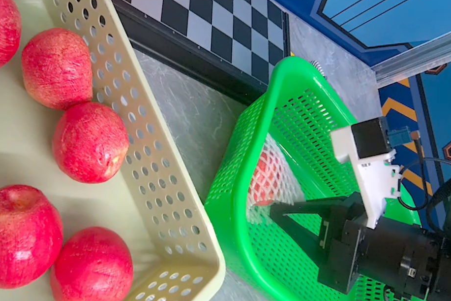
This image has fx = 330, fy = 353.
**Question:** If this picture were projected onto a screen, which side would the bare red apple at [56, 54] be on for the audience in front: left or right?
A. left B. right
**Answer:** A

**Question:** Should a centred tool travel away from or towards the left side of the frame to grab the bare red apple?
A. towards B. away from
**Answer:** A

